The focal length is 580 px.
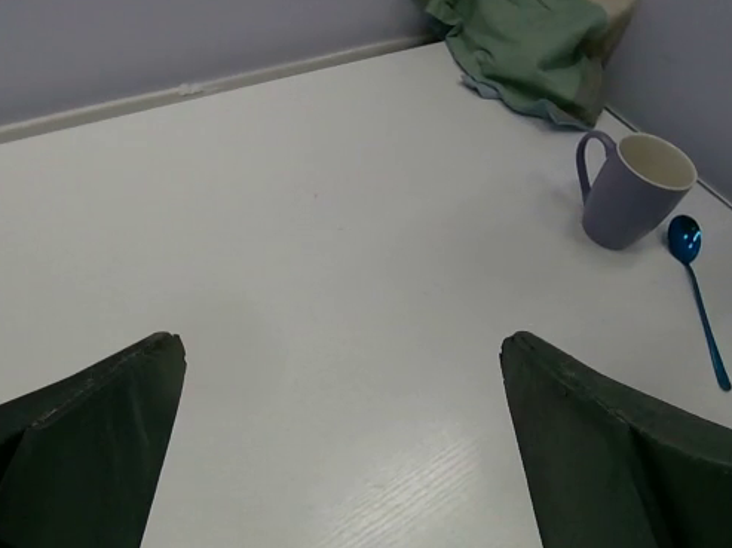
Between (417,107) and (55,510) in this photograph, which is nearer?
(55,510)

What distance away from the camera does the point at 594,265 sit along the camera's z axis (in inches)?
23.73

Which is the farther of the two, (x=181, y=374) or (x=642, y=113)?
(x=642, y=113)

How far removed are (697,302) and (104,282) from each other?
57.1 centimetres

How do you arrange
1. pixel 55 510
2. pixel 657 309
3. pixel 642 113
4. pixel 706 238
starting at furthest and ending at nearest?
pixel 642 113 > pixel 706 238 > pixel 657 309 > pixel 55 510

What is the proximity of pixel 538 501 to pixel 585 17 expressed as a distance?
2.567 feet

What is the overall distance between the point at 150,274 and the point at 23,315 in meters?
0.102

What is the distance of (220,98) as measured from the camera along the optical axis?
0.672 meters

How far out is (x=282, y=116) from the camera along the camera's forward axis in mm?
670

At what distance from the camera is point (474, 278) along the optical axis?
0.561 m

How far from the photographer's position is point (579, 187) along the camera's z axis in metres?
0.682

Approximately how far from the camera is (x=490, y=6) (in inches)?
31.03

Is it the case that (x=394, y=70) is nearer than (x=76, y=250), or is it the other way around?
(x=76, y=250)

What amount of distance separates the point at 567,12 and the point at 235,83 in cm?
44.6

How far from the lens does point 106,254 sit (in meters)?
0.507

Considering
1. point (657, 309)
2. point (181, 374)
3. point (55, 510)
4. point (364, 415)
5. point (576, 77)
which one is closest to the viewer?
point (55, 510)

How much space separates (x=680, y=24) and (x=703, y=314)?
39.9cm

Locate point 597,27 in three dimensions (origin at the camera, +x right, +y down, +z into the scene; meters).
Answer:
(0.303, -0.322, 0.754)

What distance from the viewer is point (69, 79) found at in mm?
613

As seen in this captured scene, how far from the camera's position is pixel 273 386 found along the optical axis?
0.451 m

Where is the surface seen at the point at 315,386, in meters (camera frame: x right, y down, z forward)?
(-0.040, 0.089, 0.458)

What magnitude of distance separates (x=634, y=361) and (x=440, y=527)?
0.252 m

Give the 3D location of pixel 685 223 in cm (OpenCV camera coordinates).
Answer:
(35.0, -5.5, 63.3)
